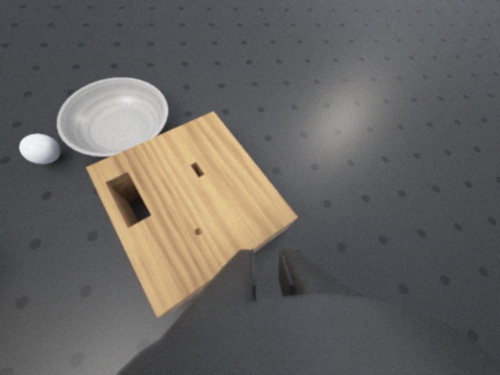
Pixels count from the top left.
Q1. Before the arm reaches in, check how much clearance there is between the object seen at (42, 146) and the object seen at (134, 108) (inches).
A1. Approx. 0.4 inches

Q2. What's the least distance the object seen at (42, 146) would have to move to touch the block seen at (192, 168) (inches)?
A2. Approx. 2.3 inches

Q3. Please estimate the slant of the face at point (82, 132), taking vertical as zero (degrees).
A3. Approx. 47°

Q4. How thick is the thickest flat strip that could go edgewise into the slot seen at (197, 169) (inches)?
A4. Approx. 0.2 inches

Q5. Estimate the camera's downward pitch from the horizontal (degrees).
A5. Approx. 65°

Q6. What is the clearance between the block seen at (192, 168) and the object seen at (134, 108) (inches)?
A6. Approx. 0.4 inches

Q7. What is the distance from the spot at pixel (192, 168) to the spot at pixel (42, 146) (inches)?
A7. Approx. 5.3 inches

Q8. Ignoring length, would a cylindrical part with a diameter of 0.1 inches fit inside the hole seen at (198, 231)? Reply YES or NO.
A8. YES

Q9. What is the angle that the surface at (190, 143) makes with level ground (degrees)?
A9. Approx. 0°

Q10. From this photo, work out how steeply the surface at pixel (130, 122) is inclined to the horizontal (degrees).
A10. Approx. 0°

